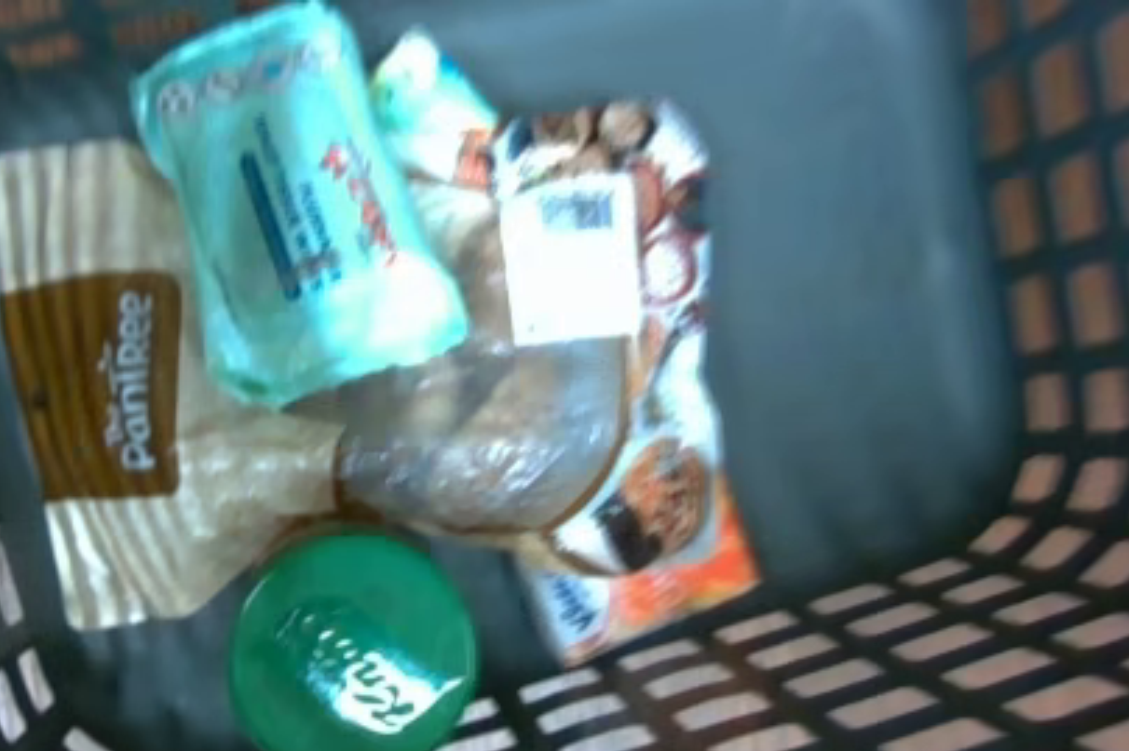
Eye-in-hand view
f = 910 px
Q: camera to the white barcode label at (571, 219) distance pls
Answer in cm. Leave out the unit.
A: 27.0
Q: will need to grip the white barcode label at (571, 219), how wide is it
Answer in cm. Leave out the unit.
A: 3.9
